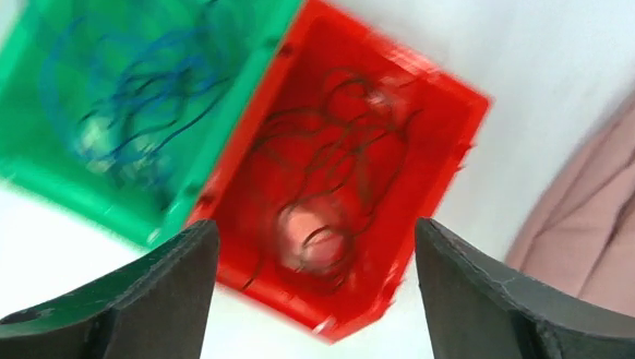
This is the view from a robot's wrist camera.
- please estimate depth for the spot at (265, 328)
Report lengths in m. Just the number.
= 0.340
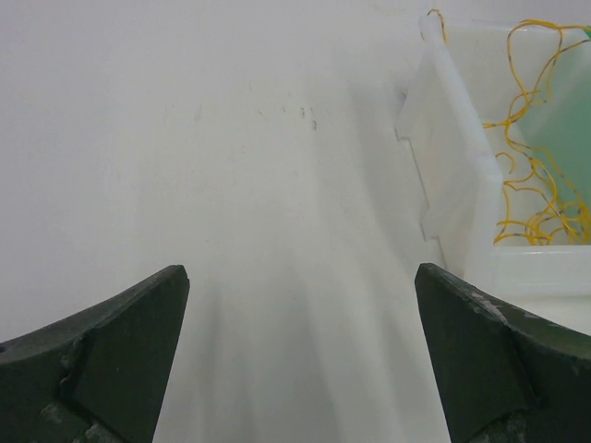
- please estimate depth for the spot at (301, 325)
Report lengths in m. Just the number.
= 0.220
